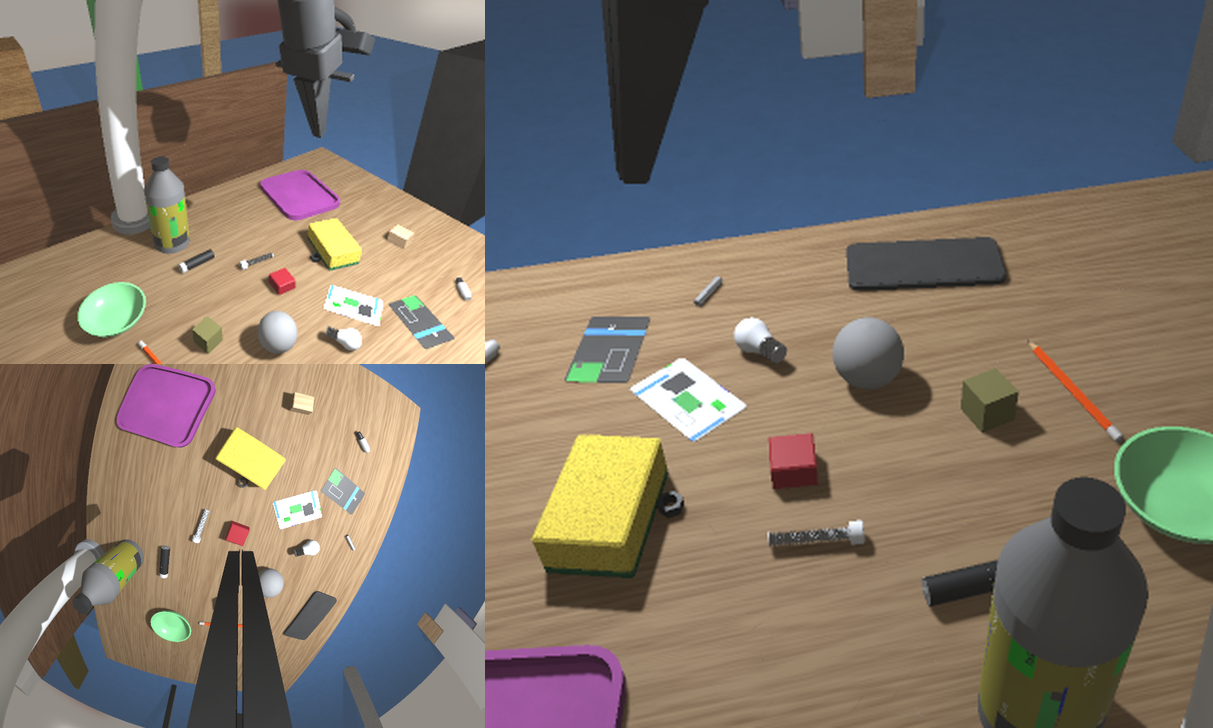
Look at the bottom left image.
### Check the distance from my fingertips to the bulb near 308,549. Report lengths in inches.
11.2 in.

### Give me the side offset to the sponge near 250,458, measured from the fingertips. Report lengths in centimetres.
Right: 1.3 cm.

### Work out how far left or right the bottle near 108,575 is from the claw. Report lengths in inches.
Left: 8.2 in.

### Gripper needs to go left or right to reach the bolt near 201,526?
Left.

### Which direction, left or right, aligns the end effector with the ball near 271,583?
Right.

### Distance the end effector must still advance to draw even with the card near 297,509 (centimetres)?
24.1 cm.

